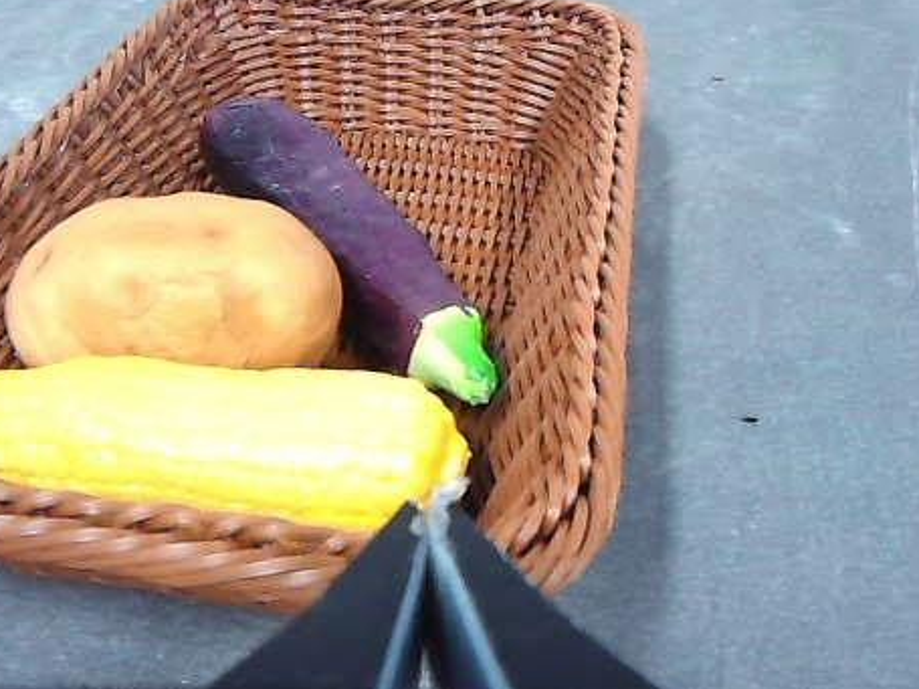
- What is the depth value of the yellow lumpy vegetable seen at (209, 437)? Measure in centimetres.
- 21.4 centimetres.
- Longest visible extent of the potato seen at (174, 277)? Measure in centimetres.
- 8.8 centimetres.
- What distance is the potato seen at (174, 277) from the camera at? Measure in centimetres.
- 23.4 centimetres.
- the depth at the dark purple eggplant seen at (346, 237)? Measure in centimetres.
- 28.1 centimetres.
